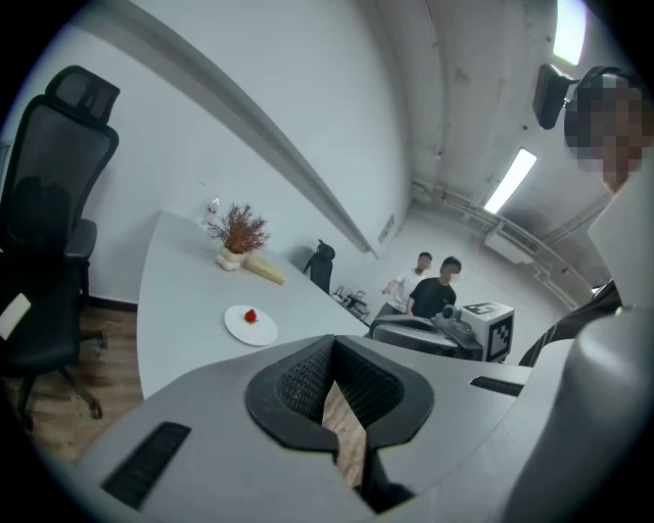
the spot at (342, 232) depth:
2.03 m.
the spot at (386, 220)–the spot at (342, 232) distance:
1.05 m.
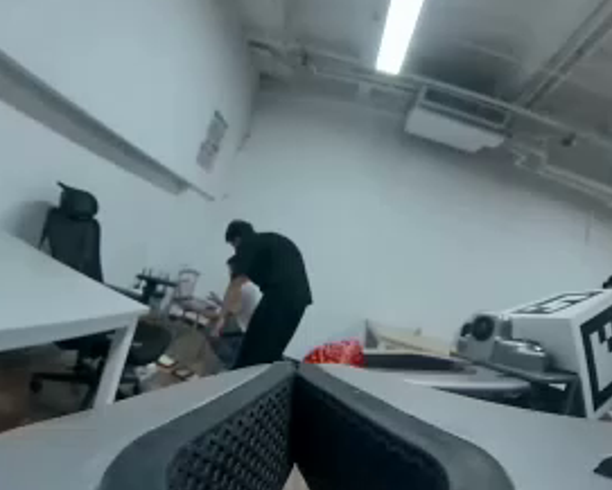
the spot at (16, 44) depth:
0.97 m.
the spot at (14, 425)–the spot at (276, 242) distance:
1.73 m.
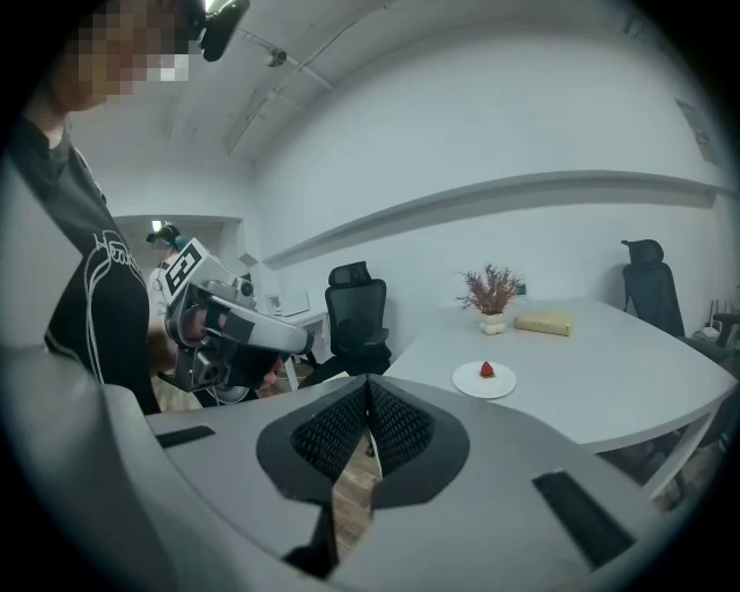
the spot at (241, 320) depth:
0.14 m.
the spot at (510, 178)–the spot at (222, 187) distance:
3.01 m.
